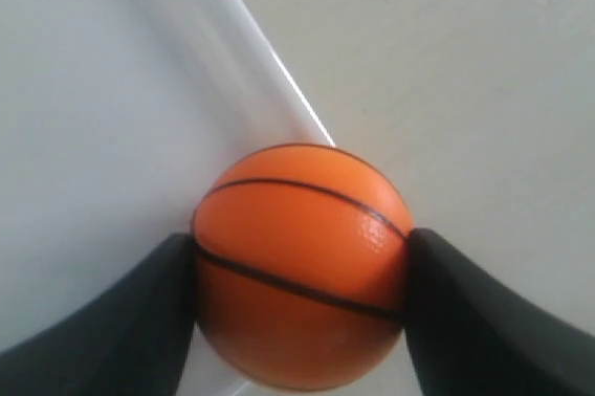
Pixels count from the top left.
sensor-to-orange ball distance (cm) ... 10.3
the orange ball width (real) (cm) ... 4.4
